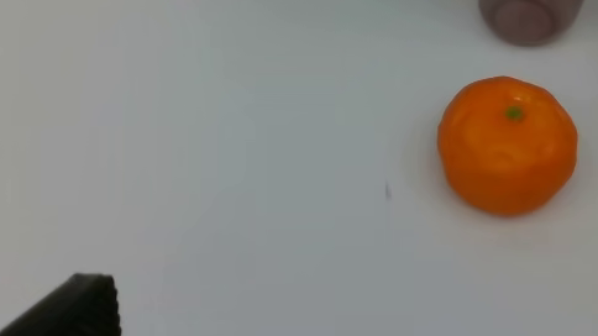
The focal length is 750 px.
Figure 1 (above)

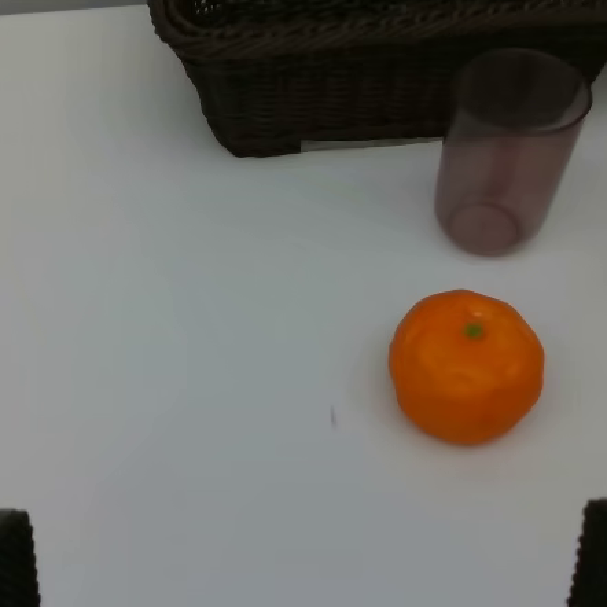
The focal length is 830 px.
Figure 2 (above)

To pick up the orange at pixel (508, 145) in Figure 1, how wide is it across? 7.4 cm wide.
